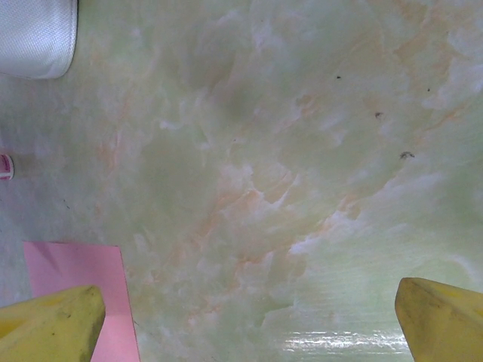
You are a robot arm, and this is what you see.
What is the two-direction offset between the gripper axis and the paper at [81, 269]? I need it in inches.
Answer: It's 5.9 in to the left and 4.5 in down.
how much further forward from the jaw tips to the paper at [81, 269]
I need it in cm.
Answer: Close to 14.0 cm.
